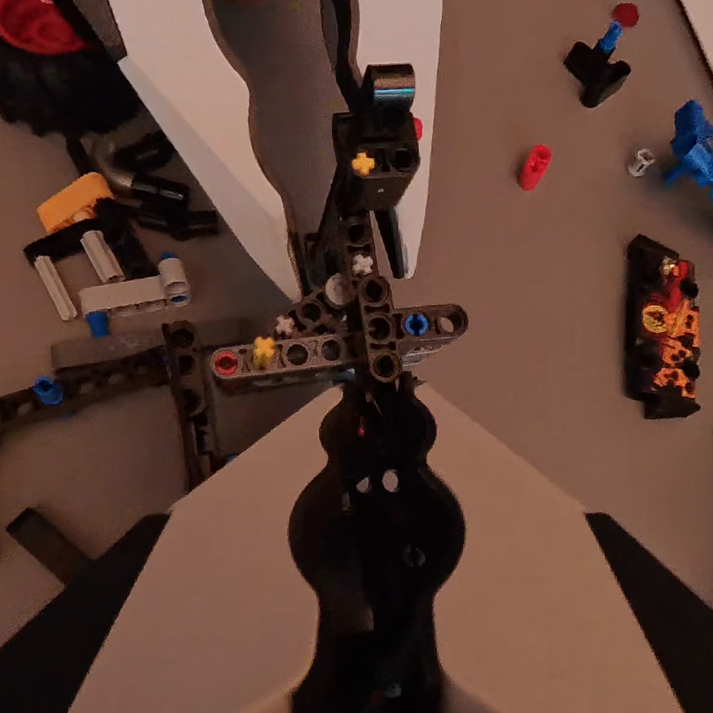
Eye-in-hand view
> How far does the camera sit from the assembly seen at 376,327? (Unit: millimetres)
It's 147 mm away.
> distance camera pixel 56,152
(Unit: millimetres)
Roughly 227 mm from the viewpoint.
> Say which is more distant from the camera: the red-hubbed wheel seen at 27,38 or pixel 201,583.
The red-hubbed wheel seen at 27,38 is more distant.
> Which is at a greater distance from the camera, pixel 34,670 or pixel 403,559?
Looks like pixel 403,559.
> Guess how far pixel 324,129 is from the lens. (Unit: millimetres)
Depth: 250 mm.
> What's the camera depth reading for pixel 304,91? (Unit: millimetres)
Pixel 304,91 sits about 255 mm away.
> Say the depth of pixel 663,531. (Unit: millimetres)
203 mm, roughly.
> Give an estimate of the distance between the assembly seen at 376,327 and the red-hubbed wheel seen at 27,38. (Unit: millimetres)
~160 mm
